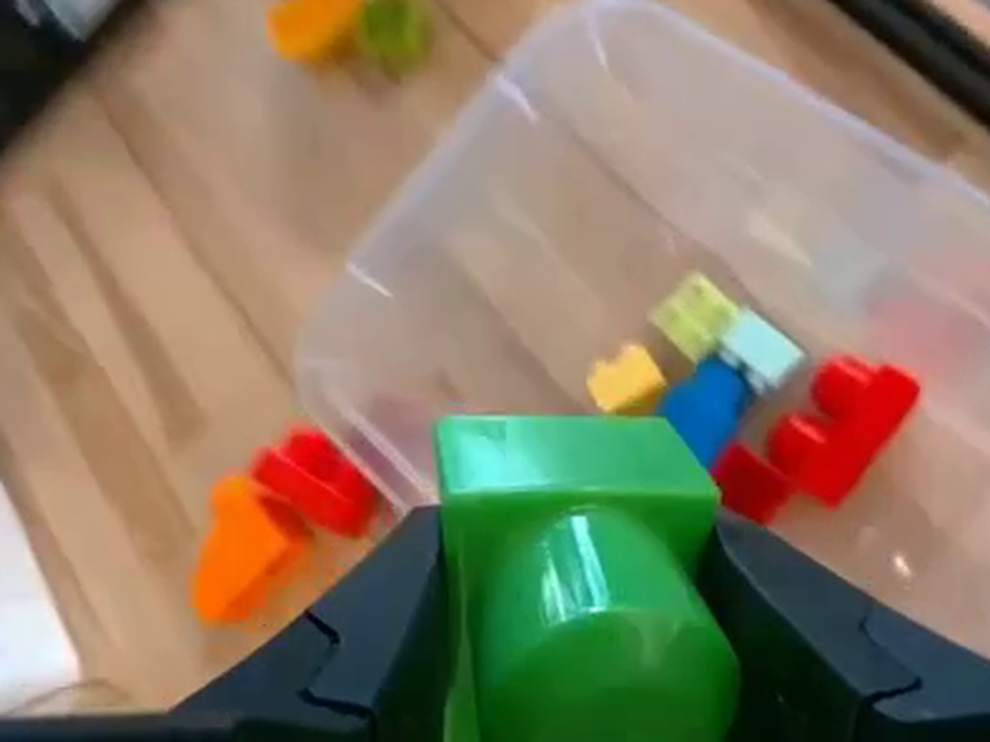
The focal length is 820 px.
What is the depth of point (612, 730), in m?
0.079
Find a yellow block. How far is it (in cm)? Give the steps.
Pixel: (625, 382)
Endpoints: (598, 402), (655, 366)
Size in pixels = √((655 − 598)² + (402 − 366)²) = 67 px
Physical size ≈ 3.1 cm
Distance from the camera = focal length × physical size / size in pixels = 820 × 3.1 / 67 = 37.9 cm
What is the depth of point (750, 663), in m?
0.080
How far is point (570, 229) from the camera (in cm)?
43.6
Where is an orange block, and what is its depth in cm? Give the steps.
Pixel: (259, 537)
Endpoints: (195, 609), (274, 501)
Size in pixels = √((274 − 195)² + (609 − 501)²) = 134 px
Physical size ≈ 7.1 cm
Distance from the camera = focal length × physical size / size in pixels = 820 × 7.1 / 134 = 43.4 cm
